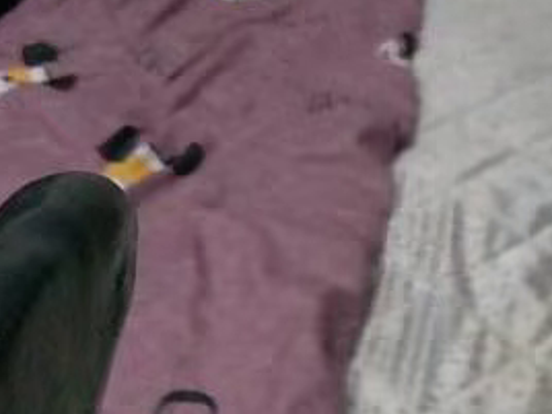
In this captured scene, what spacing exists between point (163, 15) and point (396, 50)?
1.089 ft

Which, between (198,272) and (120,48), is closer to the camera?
(198,272)

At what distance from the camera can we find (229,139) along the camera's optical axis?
2.695 ft

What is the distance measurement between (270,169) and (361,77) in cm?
17.3

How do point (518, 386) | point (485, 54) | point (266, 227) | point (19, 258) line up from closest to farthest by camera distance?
point (19, 258) < point (518, 386) < point (266, 227) < point (485, 54)

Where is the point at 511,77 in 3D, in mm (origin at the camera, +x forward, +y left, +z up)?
(866, -251, 138)

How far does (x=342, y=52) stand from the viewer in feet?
3.011

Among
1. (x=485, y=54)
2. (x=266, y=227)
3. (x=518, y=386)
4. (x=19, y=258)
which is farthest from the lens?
(x=485, y=54)

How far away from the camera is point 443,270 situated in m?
0.642

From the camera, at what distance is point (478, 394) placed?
1.775 ft

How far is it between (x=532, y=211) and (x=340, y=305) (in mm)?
200

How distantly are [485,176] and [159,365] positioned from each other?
336 millimetres

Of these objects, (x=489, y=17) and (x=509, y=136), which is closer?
(x=509, y=136)

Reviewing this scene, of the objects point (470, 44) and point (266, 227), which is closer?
point (266, 227)

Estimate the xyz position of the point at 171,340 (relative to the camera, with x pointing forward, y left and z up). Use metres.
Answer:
(0.592, 0.072, -0.093)

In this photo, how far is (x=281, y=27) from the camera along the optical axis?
1001 mm

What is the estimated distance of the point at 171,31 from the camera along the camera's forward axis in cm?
103.7

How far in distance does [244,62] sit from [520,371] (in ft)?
1.708

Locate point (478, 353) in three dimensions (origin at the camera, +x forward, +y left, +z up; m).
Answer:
(0.568, -0.140, -0.101)

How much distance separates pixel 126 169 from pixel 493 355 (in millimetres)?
397

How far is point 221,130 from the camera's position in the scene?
0.836 m

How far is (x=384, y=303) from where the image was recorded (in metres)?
0.625

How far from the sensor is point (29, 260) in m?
0.077
